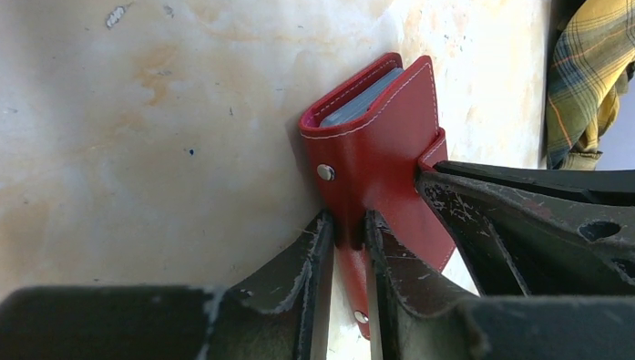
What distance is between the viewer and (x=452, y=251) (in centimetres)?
21.9

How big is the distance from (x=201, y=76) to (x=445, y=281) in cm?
8.1

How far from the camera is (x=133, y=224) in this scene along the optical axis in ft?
0.333

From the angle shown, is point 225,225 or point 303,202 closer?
point 225,225

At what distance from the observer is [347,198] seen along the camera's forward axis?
0.449ft

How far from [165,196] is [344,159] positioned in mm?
55

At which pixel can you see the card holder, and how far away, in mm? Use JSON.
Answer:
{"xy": [374, 144], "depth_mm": 136}

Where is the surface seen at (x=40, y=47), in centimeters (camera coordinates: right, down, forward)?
(-5.6, -2.7, 8.2)

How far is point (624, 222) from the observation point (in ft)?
0.303

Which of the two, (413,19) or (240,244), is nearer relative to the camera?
(240,244)

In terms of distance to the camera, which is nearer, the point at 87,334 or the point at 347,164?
the point at 87,334

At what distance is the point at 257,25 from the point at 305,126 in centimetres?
3.4

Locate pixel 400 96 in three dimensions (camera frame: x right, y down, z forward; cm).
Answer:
(3.1, -3.1, 14.5)

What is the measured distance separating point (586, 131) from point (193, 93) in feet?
1.335

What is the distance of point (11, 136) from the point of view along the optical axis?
81mm

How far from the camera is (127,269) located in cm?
10.2

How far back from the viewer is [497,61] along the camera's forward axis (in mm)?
265

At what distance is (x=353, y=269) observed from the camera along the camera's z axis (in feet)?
0.511
